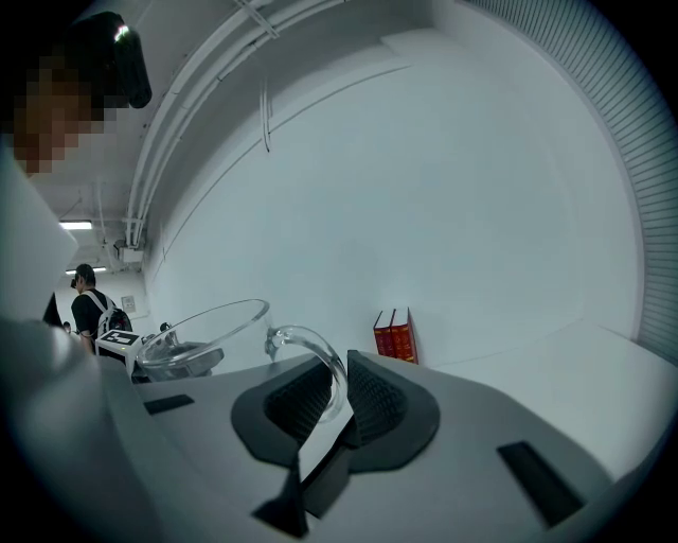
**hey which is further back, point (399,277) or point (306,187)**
Point (306,187)

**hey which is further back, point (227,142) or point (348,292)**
Point (227,142)

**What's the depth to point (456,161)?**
Around 43.3 centimeters

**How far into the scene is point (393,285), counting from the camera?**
Around 57.1 centimeters

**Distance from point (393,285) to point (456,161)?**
Around 51.6 centimeters

